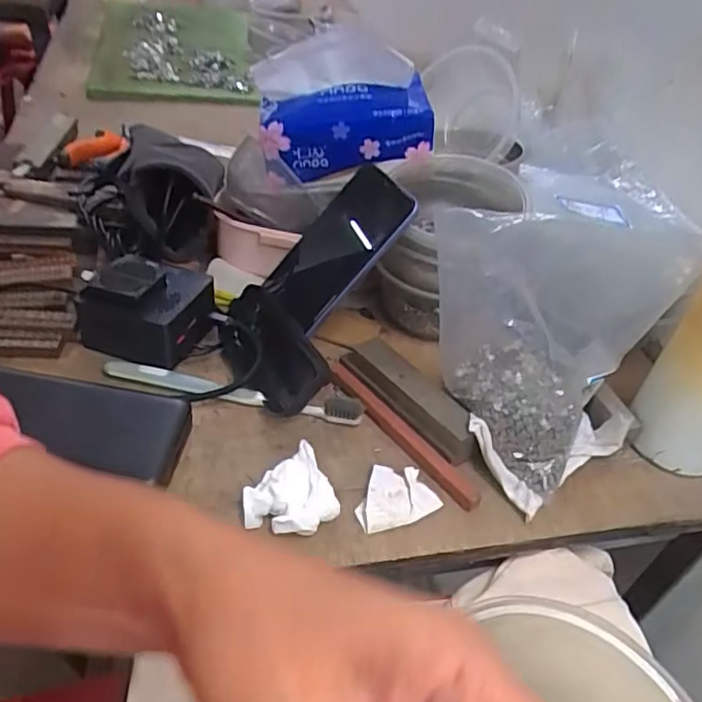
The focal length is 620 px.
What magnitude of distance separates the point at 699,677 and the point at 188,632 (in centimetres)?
50.6

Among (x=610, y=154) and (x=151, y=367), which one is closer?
(x=151, y=367)

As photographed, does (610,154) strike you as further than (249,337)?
Yes

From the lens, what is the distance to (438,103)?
59.9 cm

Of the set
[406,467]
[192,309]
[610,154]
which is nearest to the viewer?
[406,467]

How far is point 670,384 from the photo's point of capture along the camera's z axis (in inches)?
16.34

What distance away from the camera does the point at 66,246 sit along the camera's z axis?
52.8 cm

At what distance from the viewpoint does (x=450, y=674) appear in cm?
14.5

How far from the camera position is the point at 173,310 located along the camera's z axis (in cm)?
44.0

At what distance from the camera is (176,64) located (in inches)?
36.50

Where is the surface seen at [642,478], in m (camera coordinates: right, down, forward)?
(0.206, 0.090, 0.434)

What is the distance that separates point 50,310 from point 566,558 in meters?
0.409

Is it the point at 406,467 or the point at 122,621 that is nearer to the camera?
the point at 122,621

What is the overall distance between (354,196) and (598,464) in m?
0.271

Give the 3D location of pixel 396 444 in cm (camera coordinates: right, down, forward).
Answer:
(3.2, 6.5, 42.9)

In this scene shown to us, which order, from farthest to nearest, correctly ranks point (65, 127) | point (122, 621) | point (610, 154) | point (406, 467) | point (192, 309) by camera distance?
point (65, 127) → point (610, 154) → point (192, 309) → point (406, 467) → point (122, 621)

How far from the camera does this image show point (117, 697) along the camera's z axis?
316mm

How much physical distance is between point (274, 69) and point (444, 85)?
167 mm

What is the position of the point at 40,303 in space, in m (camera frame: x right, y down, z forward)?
(-0.240, -0.036, 0.476)

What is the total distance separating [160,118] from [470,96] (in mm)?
417

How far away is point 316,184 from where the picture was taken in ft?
1.740

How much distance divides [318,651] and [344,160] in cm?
43.5

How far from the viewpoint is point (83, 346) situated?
0.459 metres
